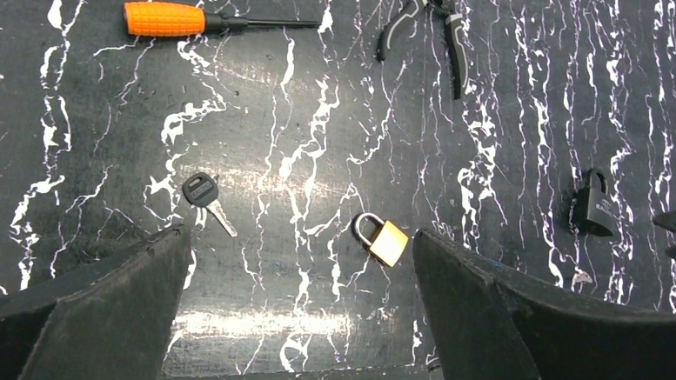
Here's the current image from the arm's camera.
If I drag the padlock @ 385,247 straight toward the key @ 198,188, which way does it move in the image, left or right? Left.
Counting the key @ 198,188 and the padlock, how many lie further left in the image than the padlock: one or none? One.
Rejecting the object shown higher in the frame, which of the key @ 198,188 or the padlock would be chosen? The padlock.
